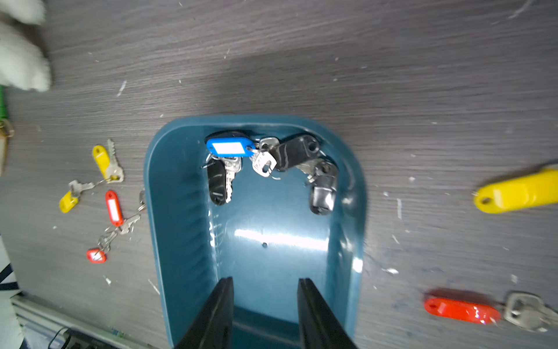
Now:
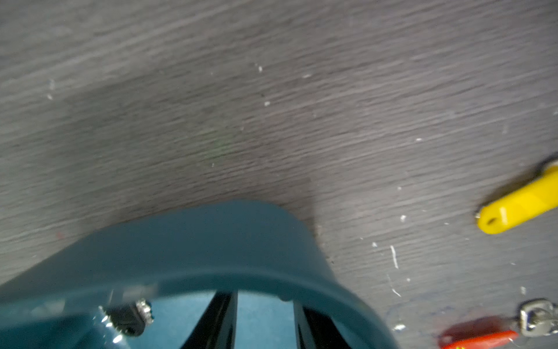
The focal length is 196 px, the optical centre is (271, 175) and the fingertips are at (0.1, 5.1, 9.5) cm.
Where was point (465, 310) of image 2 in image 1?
[453, 277]
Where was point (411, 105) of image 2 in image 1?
[432, 98]
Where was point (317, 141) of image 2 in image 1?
[361, 109]
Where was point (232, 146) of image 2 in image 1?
[307, 102]
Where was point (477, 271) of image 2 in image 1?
[470, 244]
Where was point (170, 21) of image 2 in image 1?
[294, 27]
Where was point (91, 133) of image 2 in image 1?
[236, 79]
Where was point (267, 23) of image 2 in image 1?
[347, 34]
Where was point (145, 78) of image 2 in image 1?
[272, 55]
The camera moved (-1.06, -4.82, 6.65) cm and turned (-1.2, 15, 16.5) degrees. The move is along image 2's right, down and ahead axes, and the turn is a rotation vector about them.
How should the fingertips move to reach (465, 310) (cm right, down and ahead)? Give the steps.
Same point in image 1: (453, 277)
Lens distortion: small
With the camera's turn undone = (453, 277) rotated by (1.2, -15, -16.5) degrees = (390, 215)
Disparity in y = 215 − 310 = -95 px
Pixels from centre = 215 − 175 = 40 px
Depth = (focal length × move down − pixels from centre × move ahead) ÷ disparity = (196 × (-4.82) − 40 × 6.65) ÷ (-95) = (-944.72 − 266) ÷ (-95) = -1210.72 ÷ (-95) = 12.7 cm
Right of the camera ≈ 12.7 cm
Down from the camera ≈ 8.2 cm
From the fingertips = (right, down, depth) − fingertips = (12.7, 8.2, 12.7) − (0.1, 5.1, 9.5) = (12.6, 3.1, 3.2) cm
Between the fingers? no
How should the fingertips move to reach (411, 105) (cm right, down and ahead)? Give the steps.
Same point in image 1: (432, 98)
Lens distortion: small
With the camera's turn undone = (432, 98) rotated by (1.2, -15, -16.5) degrees = (338, 74)
Disparity in x = 338 − 411 = -73 px
Pixels from centre = 338 − 271 = 67 px
Depth = (focal length × move right − pixels from centre × move ahead) ÷ disparity = (196 × (-1.06) − 67 × 6.65) ÷ (-73) = (-207.76 − 445.55) ÷ (-73) = -653.31 ÷ (-73) = 8.9 cm
Right of the camera ≈ 6.4 cm
Down from the camera ≈ -3.0 cm
From the fingertips = (right, down, depth) − fingertips = (6.4, -3.0, 8.9) − (0.1, 5.1, 9.5) = (6.3, -8.1, -0.6) cm
Between the fingers? no
